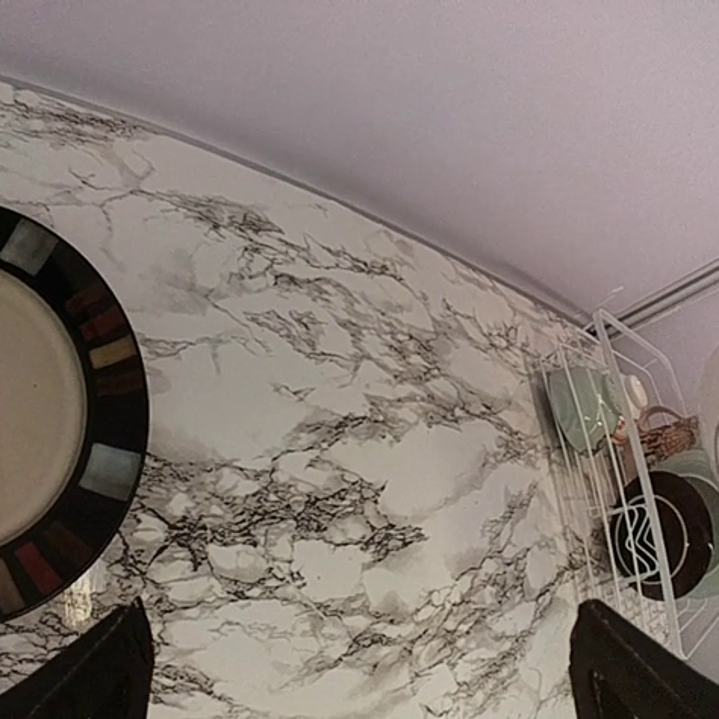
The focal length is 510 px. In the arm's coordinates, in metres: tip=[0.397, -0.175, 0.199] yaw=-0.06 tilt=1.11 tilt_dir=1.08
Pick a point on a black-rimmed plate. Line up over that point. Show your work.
Black-rimmed plate: pixel (6, 412)
Where the gripper would land: (117, 624)
Gap right in the picture ~ -0.078 m
Gap up in the picture ~ 0.093 m
Picture right, in the arm's axes = (cos(yaw), sin(yaw)) = (cos(-0.06), sin(-0.06)) = (0.998, -0.060)
Picture up, in the arm's axes = (-sin(yaw), cos(yaw)) = (0.060, 0.998)
Move = gap right * picture right + gap up * picture up = -0.078 * (0.998, -0.060) + 0.093 * (0.060, 0.998) = (-0.072, 0.097) m
Goal = tip + move = (0.397, -0.175) + (-0.072, 0.097) = (0.325, -0.078) m
Length of the move = sqrt((-0.072)**2 + 0.097**2) = 0.121 m
Lined up to begin with (within 0.02 m)? 0.121 >= 0.02, so no
